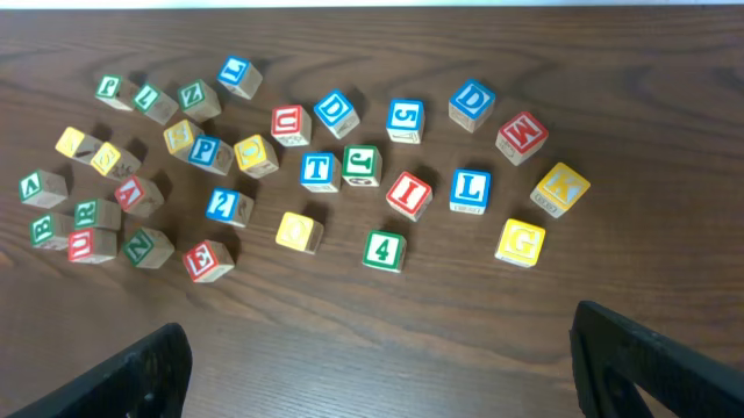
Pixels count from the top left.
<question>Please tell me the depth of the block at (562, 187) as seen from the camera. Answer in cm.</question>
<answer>The camera is 30.1 centimetres from the block at (562, 187).</answer>
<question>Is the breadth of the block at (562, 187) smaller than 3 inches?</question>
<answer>Yep</answer>
